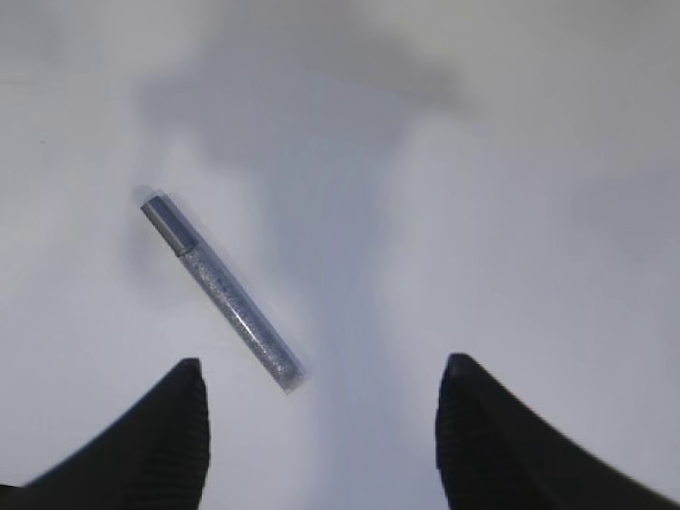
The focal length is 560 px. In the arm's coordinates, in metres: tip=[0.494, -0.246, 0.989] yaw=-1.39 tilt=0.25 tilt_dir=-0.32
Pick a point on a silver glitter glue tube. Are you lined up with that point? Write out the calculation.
Silver glitter glue tube: pixel (202, 263)
Where the gripper would land: (270, 227)
Gap right in the image ≈ -0.037 m
Gap up in the image ≈ -0.017 m
Image right, in the arm's axes = (cos(yaw), sin(yaw)) = (cos(-1.39), sin(-1.39)) = (0.180, -0.984)
Image up, in the arm's axes = (-sin(yaw), cos(yaw)) = (0.984, 0.180)
Move = gap right * image right + gap up * image up = -0.037 * (0.180, -0.984) + (-0.017) * (0.984, 0.180) = (-0.023, 0.033) m
Goal = tip + move = (0.494, -0.246) + (-0.023, 0.033) = (0.471, -0.213) m
Distance to move = sqrt((-0.023)^2 + 0.033^2) = 0.040 m
Lined up (within 0.02 m)? 0.040 >= 0.02, so no
